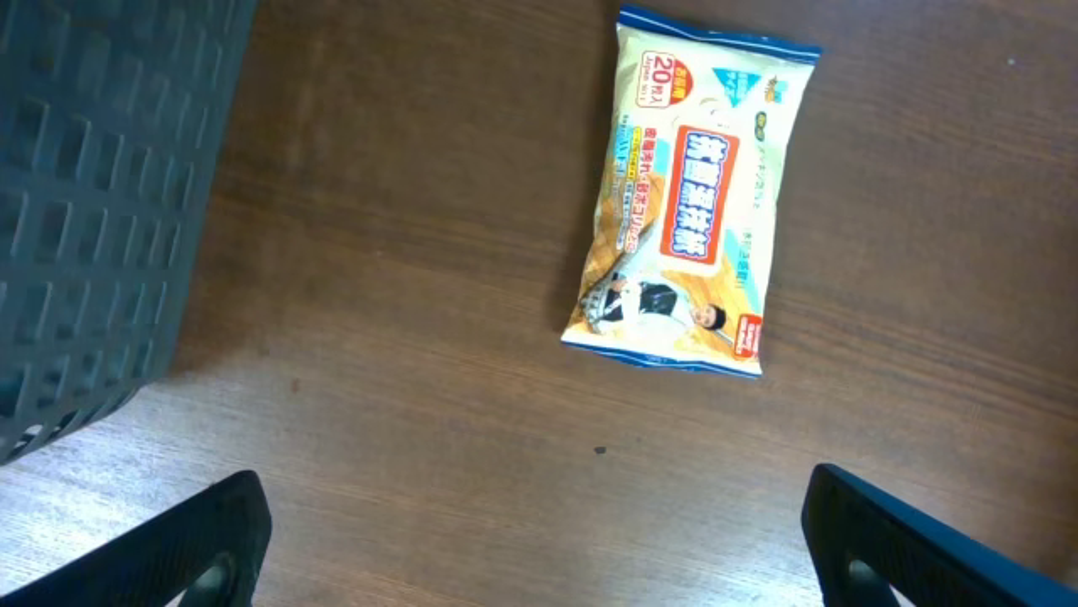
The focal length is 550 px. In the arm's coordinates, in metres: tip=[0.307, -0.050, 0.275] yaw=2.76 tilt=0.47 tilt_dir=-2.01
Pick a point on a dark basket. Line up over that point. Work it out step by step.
Dark basket: pixel (118, 66)
Where the gripper would land: (525, 357)
Gap right in the image: about -0.186 m
Gap up in the image: about 0.141 m
Image right, in the arm's axes = (cos(yaw), sin(yaw)) = (cos(2.76), sin(2.76)) = (-0.928, 0.372)
Image up, in the arm's axes = (-sin(yaw), cos(yaw)) = (-0.372, -0.928)
Move = gap right * image right + gap up * image up = -0.186 * (-0.928, 0.372) + 0.141 * (-0.372, -0.928) = (0.120, -0.200) m
Target = tip + move = (0.307, -0.050) + (0.120, -0.200) = (0.427, -0.250) m
Length of the move = sqrt(0.120^2 + (-0.200)^2) = 0.233 m
Lined up before the move (within 0.02 m)? 0.233 >= 0.02, so no
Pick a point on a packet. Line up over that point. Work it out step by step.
Packet: pixel (709, 86)
Where the gripper would land: (525, 357)
Gap right in the image: about 0.117 m
Gap up in the image: about 0.178 m
Image right, in the arm's axes = (cos(yaw), sin(yaw)) = (cos(2.76), sin(2.76)) = (-0.928, 0.372)
Image up, in the arm's axes = (-sin(yaw), cos(yaw)) = (-0.372, -0.928)
Move = gap right * image right + gap up * image up = 0.117 * (-0.928, 0.372) + 0.178 * (-0.372, -0.928) = (-0.175, -0.122) m
Target = tip + move = (0.307, -0.050) + (-0.175, -0.122) = (0.132, -0.172) m
Length of the move = sqrt((-0.175)^2 + (-0.122)^2) = 0.213 m
Lined up before the move (within 0.02 m)? 0.213 >= 0.02, so no
